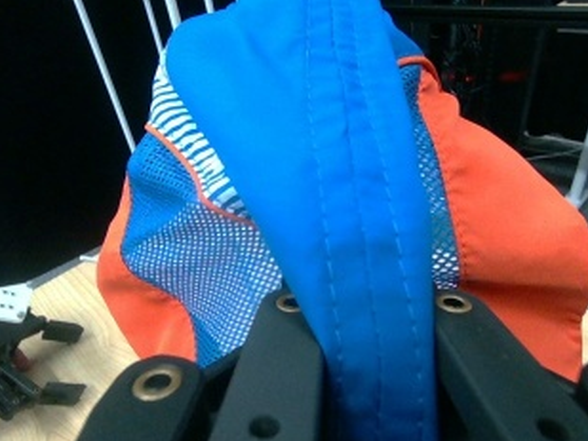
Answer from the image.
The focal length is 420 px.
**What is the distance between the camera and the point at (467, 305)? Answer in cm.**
7.7 cm

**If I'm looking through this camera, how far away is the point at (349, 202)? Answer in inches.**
2.9 in

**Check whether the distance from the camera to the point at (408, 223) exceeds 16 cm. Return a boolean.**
false

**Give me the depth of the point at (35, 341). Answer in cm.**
53.6 cm

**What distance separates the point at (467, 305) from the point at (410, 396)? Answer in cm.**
2.1 cm

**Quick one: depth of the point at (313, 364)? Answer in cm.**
6.3 cm

